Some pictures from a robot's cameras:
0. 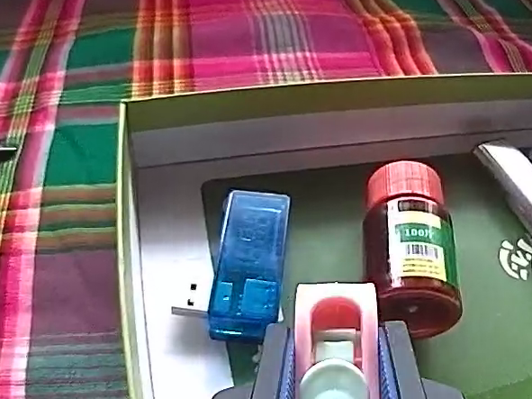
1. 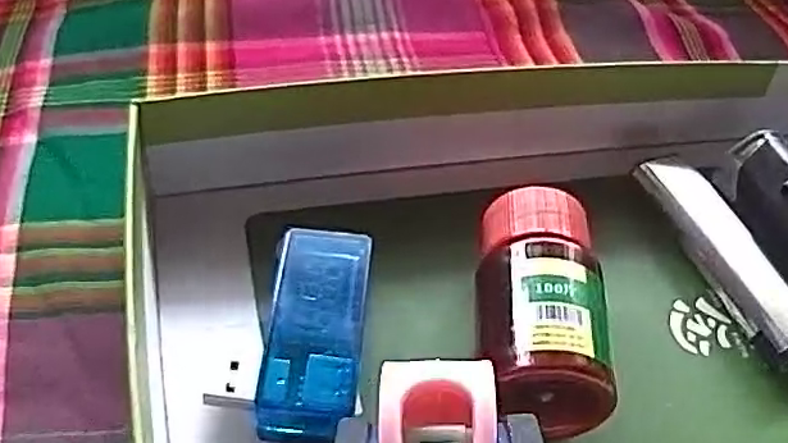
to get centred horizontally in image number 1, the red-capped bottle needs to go left.
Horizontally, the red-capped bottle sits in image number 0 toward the right.
